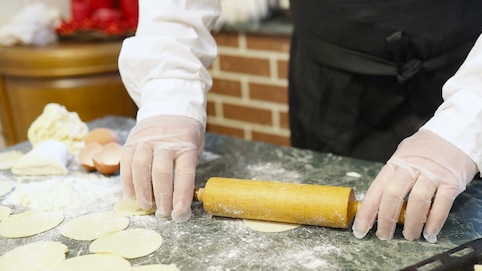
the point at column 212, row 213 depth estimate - 114 cm
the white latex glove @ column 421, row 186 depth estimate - 107 cm
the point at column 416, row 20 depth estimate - 129 cm
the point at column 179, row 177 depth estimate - 116 cm
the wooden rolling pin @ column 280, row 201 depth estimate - 110 cm
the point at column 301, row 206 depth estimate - 109 cm
